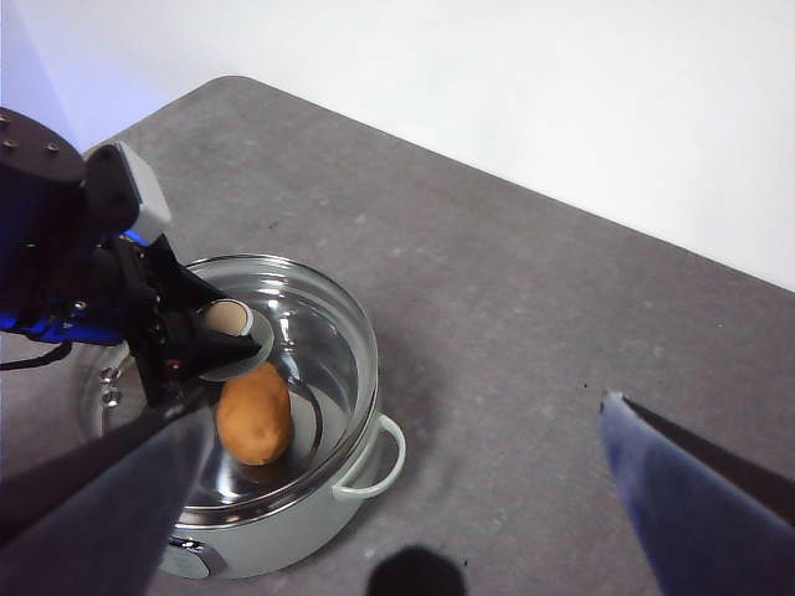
Side of the gripper the pot @ (287, 540) is on (as seen in the image): left
Toward the pot @ (287, 540), the orange-brown potato @ (255, 414) must move in the image in this vertical direction: down.
The correct sideways move for the gripper to avoid the orange-brown potato @ (255, 414) is to the right.
